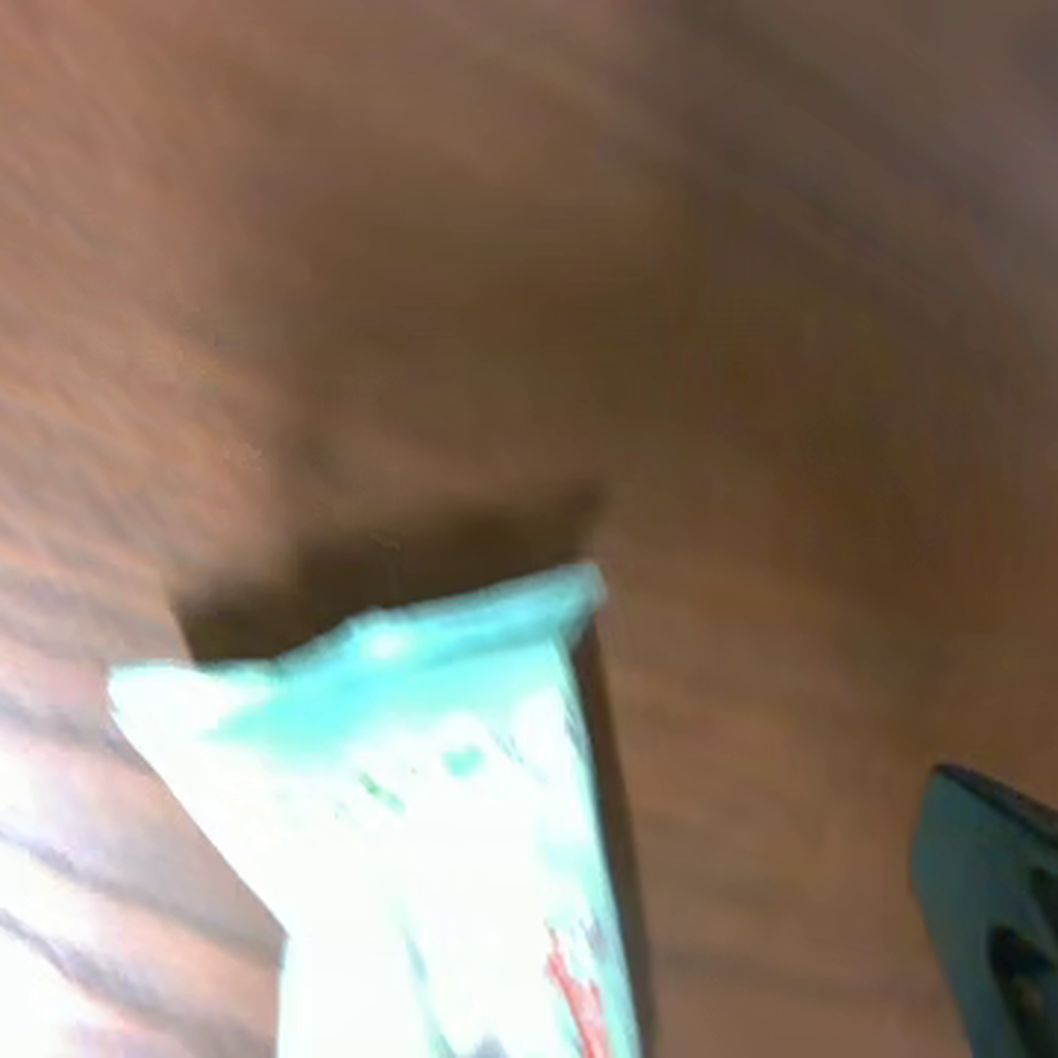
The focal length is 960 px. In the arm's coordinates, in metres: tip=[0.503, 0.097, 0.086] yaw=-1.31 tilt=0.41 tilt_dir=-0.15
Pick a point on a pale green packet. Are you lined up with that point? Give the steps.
Pale green packet: pixel (377, 765)
Spot straight below the gripper: (326, 698)
Error right in the picture ≈ 0.009 m
Error up in the picture ≈ -0.013 m
Picture right, in the arm's axes = (cos(yaw), sin(yaw)) = (cos(-1.31), sin(-1.31)) = (0.258, -0.966)
Picture up, in the arm's axes = (-sin(yaw), cos(yaw)) = (0.966, 0.258)
Move = error right × picture right + error up × picture up = 0.009 × (0.258, -0.966) + (-0.013) × (0.966, 0.258) = (-0.010, -0.012) m
Target = tip + move = (0.503, 0.097) + (-0.010, -0.012) = (0.493, 0.085) m
Distance to move = √((-0.010)² + (-0.012)²) = 0.016 m
Lined up (within 0.02 m)? 0.016 < 0.02, so yes
